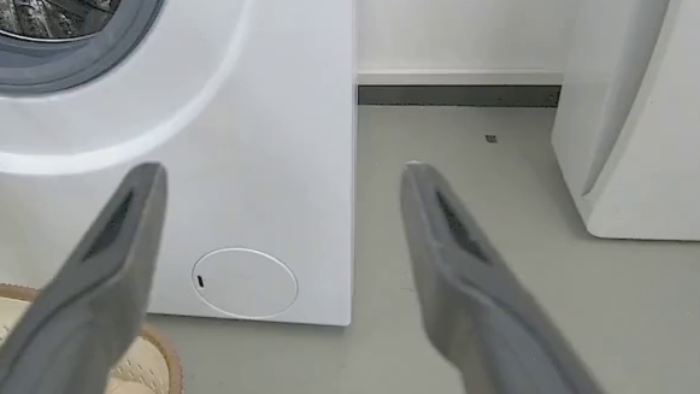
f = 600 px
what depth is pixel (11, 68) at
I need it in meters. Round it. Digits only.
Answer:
0.49
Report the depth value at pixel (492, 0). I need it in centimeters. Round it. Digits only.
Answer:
94
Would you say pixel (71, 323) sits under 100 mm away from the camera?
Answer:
Yes.
